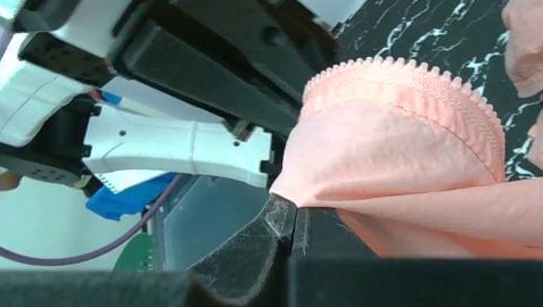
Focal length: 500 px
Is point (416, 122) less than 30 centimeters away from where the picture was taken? Yes.
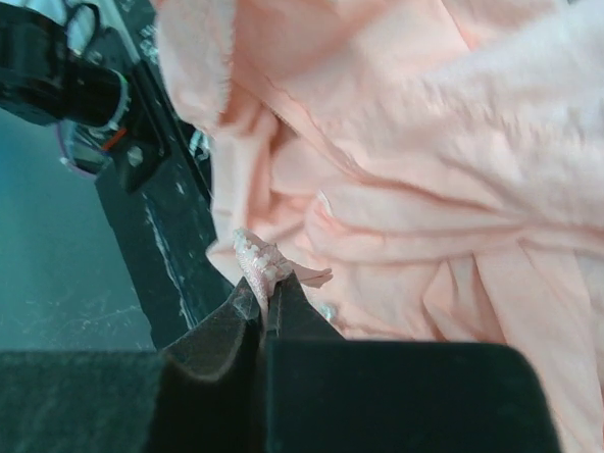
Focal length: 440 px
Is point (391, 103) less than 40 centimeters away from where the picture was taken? Yes.
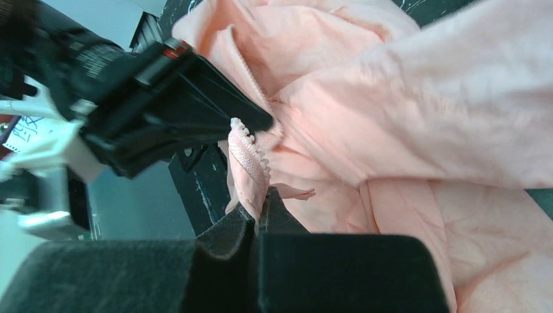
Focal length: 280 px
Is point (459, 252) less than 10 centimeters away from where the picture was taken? No.
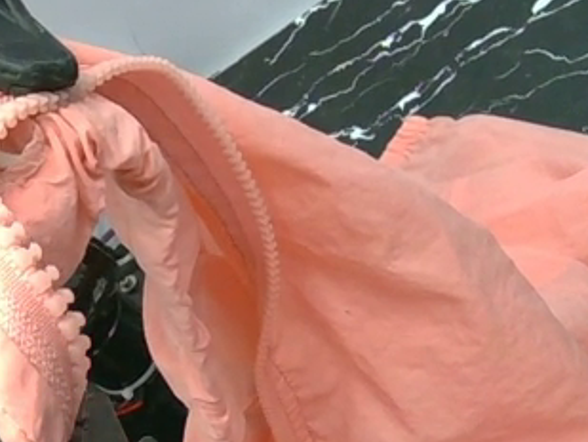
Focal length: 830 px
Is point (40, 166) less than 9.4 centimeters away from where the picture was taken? No.
